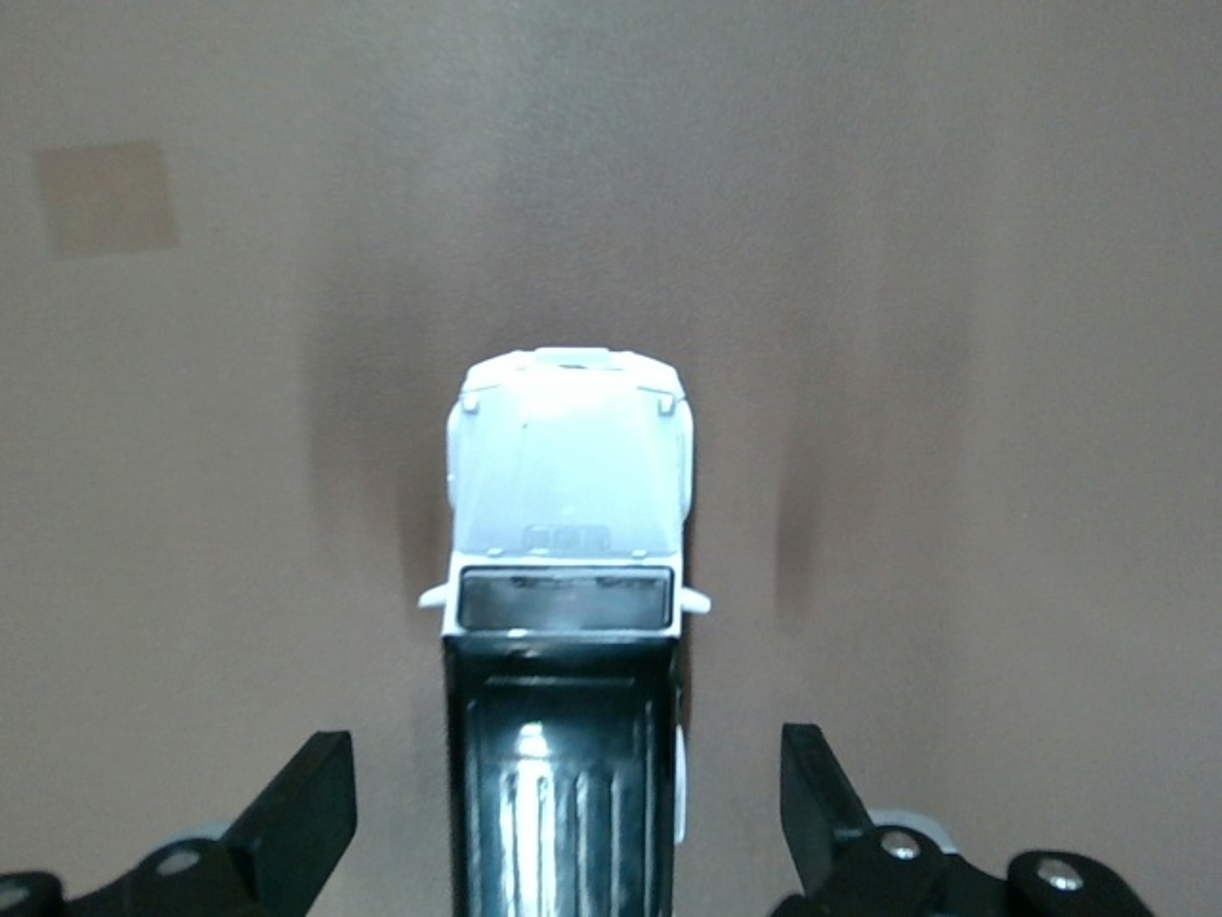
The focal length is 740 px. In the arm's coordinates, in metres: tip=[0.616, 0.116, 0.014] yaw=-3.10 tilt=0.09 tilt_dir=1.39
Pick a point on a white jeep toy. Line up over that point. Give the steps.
White jeep toy: at (568, 518)
Where the gripper would land: (570, 746)
Gap right in the picture ≈ 0.002 m
Gap up in the picture ≈ 0.055 m
Picture right, in the arm's axes = (cos(yaw), sin(yaw)) = (cos(-3.10), sin(-3.10)) = (-0.999, -0.042)
Picture up, in the arm's axes = (-sin(yaw), cos(yaw)) = (0.042, -0.999)
Move = gap right × picture right + gap up × picture up = 0.002 × (-0.999, -0.042) + 0.055 × (0.042, -0.999) = (0.000, -0.055) m
Target = tip + move = (0.616, 0.116) + (0.000, -0.055) = (0.616, 0.061) m
Length of the move = √(0.000² + (-0.055)²) = 0.055 m
Lined up to begin with (within 0.02 m)? 0.055 ≥ 0.02, so no
